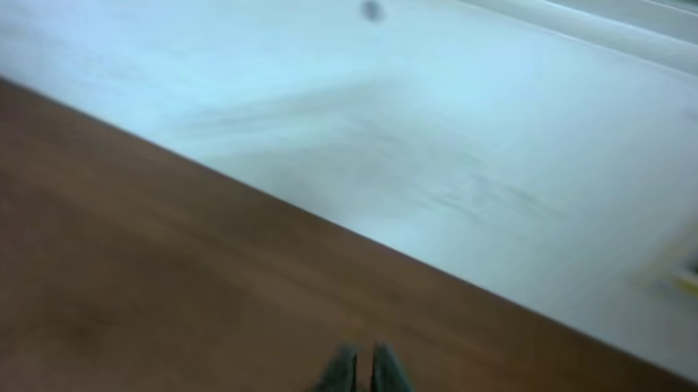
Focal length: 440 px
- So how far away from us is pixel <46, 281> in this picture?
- 564 millimetres
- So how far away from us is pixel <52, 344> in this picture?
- 514 millimetres
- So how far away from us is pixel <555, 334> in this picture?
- 568 millimetres
